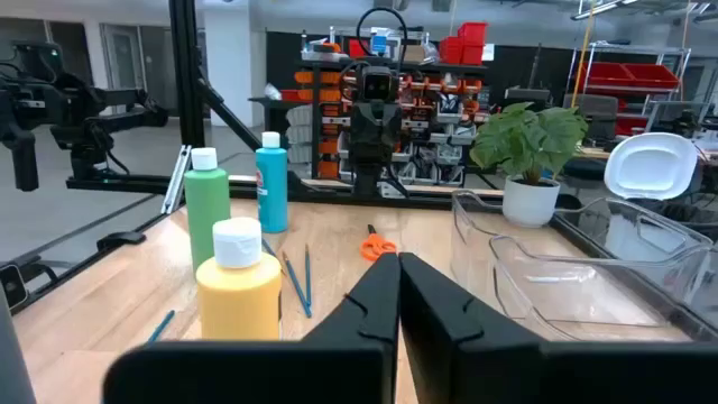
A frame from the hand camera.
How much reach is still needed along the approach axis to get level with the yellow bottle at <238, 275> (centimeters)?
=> 8.6 centimeters
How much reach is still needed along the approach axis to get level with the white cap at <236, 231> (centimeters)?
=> 9.7 centimeters
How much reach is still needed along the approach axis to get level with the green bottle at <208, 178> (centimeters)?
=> 30.0 centimeters
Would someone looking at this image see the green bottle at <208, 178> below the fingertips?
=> no
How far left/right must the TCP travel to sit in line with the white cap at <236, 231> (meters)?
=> 0.084 meters to the left
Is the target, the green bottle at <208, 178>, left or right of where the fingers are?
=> left
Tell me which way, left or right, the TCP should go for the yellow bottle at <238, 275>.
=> left
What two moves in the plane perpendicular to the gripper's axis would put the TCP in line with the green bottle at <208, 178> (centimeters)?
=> 18.6 centimeters to the left, 6.3 centimeters down
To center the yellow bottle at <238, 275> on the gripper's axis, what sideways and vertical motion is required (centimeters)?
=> 8.2 centimeters to the left, 5.7 centimeters down
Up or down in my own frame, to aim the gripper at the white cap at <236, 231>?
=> down
